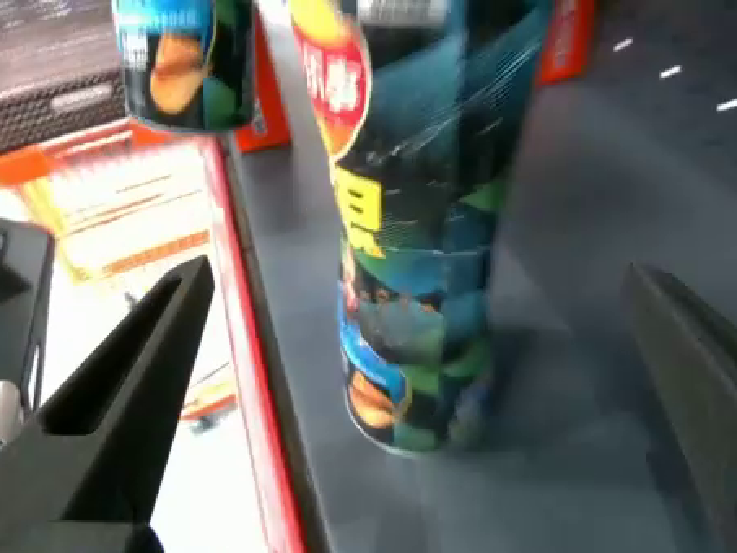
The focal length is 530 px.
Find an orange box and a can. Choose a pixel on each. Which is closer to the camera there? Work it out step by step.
Orange box: at (568, 43), depth ≈ 39.5 cm
Can: at (184, 38), depth ≈ 23.6 cm
Comparison: 23.6 < 39.5
Closer to the camera: can
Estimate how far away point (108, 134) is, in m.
0.732
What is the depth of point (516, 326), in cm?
27.7
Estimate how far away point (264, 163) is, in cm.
37.8
